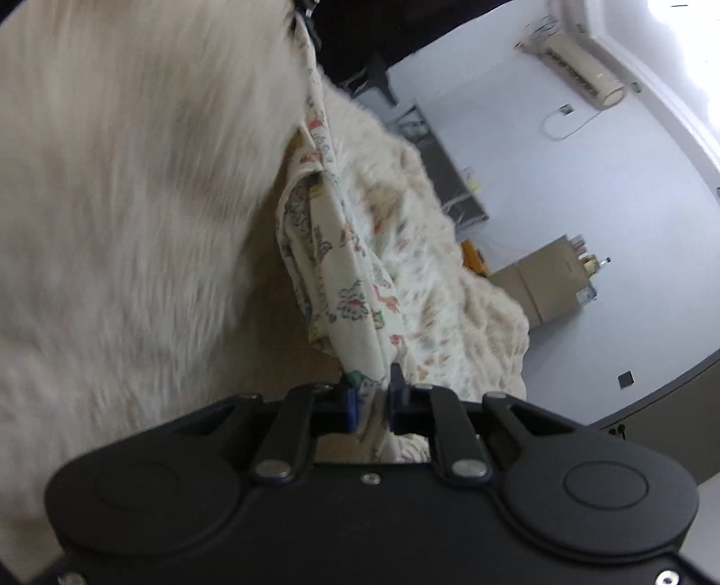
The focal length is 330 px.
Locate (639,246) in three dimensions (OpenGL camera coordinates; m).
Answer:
(1.796, 0.324, -1.706)

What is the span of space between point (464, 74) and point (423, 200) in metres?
1.925

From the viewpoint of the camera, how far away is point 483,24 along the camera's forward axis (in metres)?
1.973

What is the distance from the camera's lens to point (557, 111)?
6.910ft

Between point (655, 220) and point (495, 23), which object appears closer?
point (655, 220)

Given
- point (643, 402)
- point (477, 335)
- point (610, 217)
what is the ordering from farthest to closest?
point (610, 217) → point (643, 402) → point (477, 335)

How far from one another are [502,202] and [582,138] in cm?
87.9

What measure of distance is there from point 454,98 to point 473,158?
715 mm

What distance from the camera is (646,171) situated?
1700 mm

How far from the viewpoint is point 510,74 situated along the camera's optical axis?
7.675 feet

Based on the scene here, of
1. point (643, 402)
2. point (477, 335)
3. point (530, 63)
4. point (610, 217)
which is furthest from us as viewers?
point (530, 63)

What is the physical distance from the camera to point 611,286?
179.4 centimetres

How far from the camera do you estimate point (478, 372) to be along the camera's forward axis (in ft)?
2.013

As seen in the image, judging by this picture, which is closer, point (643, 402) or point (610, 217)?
point (643, 402)

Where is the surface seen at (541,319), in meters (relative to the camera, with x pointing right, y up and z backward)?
(0.920, -0.132, -1.664)

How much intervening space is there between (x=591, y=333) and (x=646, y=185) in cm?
117.2

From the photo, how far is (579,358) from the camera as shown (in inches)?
72.69

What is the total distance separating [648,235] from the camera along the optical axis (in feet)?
5.488

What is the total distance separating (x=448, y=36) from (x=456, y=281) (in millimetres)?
2426

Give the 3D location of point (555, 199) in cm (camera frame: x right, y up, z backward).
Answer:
(130.3, 68.4, -206.5)

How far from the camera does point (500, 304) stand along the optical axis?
86.3 cm

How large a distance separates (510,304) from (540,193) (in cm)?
165.2

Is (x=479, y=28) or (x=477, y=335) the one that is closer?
(x=477, y=335)
